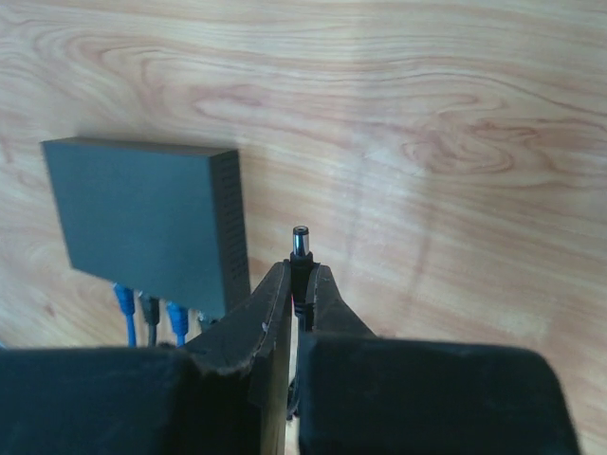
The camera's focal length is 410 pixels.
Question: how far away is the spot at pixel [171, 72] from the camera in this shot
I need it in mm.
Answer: Estimated at 237 millimetres.

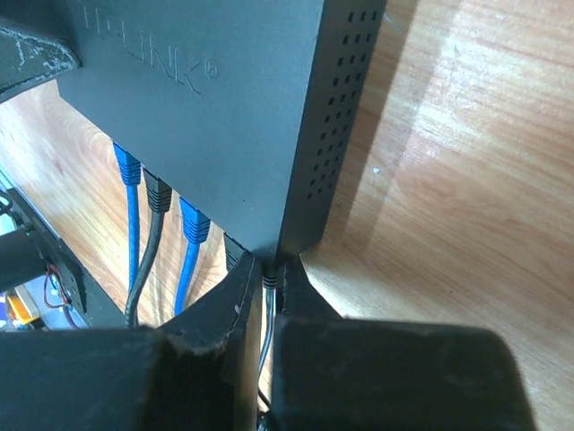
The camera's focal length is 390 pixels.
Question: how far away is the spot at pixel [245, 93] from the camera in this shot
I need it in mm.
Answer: Estimated at 103 millimetres.

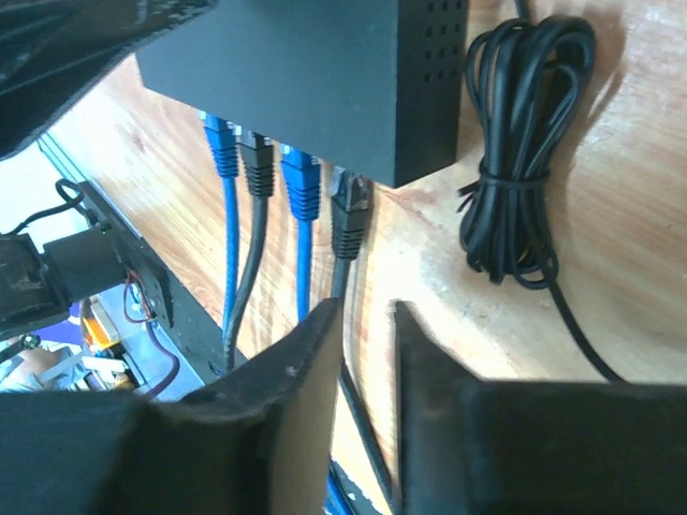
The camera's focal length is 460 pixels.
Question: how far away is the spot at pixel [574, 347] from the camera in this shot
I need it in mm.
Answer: Estimated at 120 millimetres.

